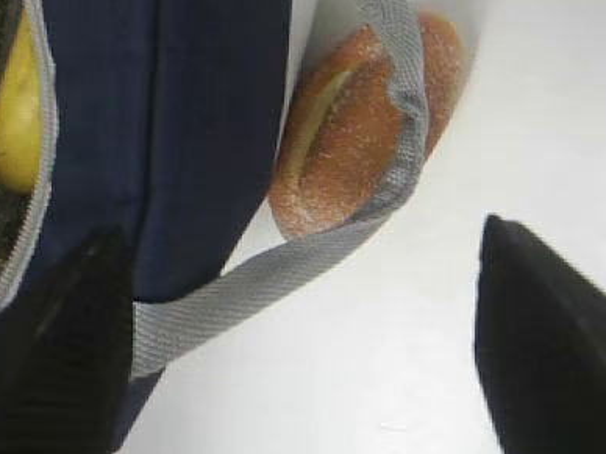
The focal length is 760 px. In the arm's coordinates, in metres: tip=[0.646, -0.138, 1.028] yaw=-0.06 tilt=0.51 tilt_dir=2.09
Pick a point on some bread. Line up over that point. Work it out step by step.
Bread: pixel (342, 130)
Going straight down, the gripper lands at: (444, 171)
Gap right in the picture ~ -0.031 m
Gap up in the picture ~ 0.019 m
Picture right, in the arm's axes = (cos(yaw), sin(yaw)) = (cos(-0.06), sin(-0.06)) = (0.998, -0.060)
Picture up, in the arm's axes = (-sin(yaw), cos(yaw)) = (0.060, 0.998)
Move = gap right * picture right + gap up * picture up = -0.031 * (0.998, -0.060) + 0.019 * (0.060, 0.998) = (-0.030, 0.021) m
New position = tip + move = (0.646, -0.138) + (-0.030, 0.021) = (0.616, -0.117) m
Distance to move = sqrt((-0.030)**2 + 0.021**2) = 0.037 m
Already lined up (within 0.02 m)? 0.037 >= 0.02, so no
